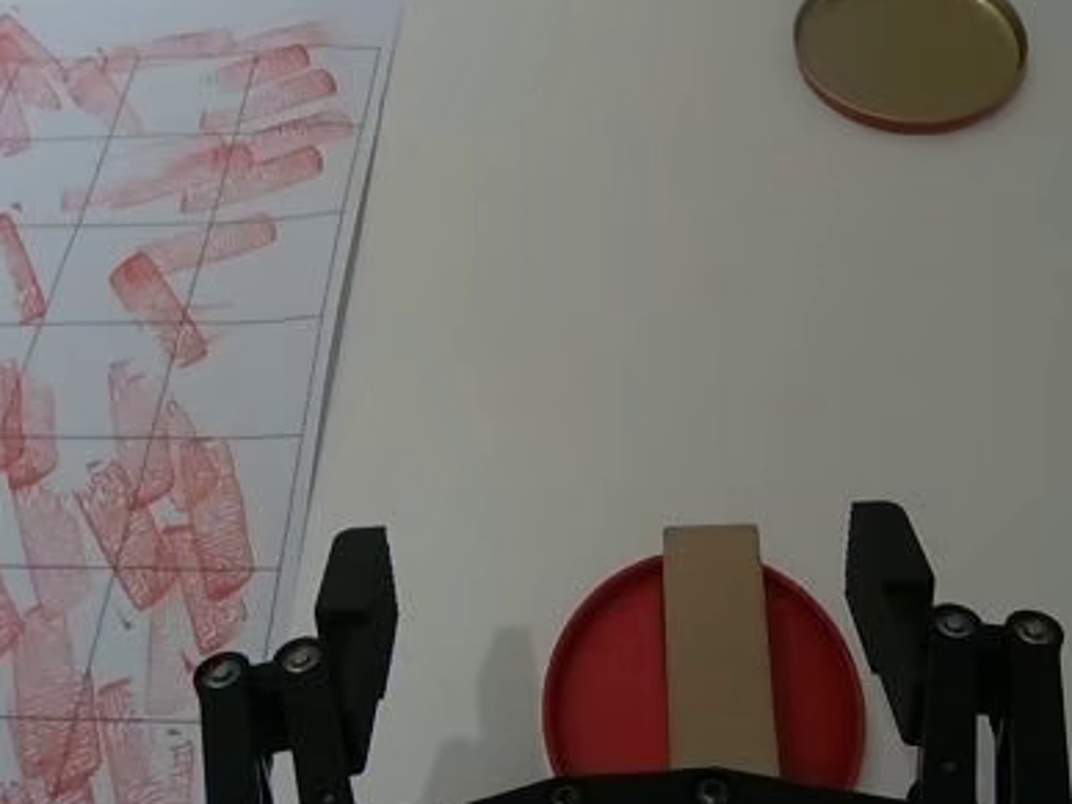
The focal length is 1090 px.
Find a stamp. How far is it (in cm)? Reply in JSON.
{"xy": [711, 642], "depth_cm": 19.7}
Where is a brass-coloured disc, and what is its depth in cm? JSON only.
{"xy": [913, 51], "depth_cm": 31.6}
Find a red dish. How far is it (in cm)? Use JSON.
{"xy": [598, 697], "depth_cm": 22.5}
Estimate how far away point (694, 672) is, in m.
0.19
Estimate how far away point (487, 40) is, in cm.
33.3
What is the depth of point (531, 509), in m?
0.25
